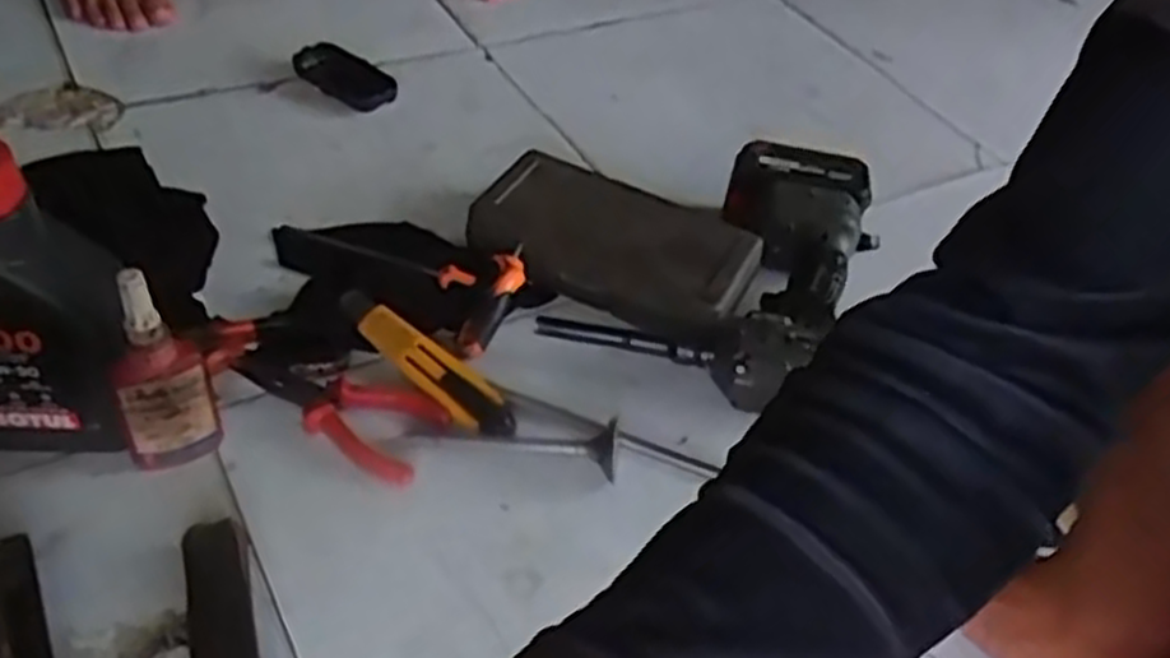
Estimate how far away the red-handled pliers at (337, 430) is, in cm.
66.9
